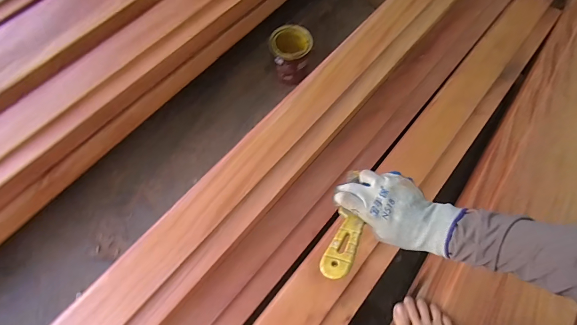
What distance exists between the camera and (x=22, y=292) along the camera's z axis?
68.3 cm

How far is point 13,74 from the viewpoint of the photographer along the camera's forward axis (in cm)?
66.7

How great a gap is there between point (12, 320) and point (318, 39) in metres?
1.04

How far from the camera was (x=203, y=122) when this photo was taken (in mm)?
849

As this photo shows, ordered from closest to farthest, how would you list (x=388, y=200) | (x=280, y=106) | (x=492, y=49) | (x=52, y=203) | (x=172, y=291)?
1. (x=388, y=200)
2. (x=172, y=291)
3. (x=280, y=106)
4. (x=52, y=203)
5. (x=492, y=49)

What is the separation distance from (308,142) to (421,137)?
28.3cm

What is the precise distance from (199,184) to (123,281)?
0.655 ft

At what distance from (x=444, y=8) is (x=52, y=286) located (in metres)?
1.17

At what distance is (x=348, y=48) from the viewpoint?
27.29 inches

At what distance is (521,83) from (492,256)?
0.68 m

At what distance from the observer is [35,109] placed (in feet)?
2.10

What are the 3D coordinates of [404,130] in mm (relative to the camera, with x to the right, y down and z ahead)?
(269, -75, 704)

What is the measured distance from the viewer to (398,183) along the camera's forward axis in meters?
0.40

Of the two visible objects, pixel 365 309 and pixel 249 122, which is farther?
pixel 249 122

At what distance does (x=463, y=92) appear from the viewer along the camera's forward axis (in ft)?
2.39

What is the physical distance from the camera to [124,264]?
1.675 ft

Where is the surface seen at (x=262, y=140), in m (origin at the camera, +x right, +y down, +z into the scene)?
(-0.050, -0.043, 0.597)

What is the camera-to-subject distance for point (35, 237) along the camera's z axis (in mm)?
695

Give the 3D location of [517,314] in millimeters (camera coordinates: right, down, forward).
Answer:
(390, 259, 517)

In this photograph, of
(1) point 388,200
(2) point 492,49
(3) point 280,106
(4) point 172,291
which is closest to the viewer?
(1) point 388,200

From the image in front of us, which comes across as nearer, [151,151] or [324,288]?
[324,288]

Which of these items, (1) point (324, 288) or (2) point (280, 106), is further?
(2) point (280, 106)

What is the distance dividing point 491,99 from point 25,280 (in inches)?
45.89
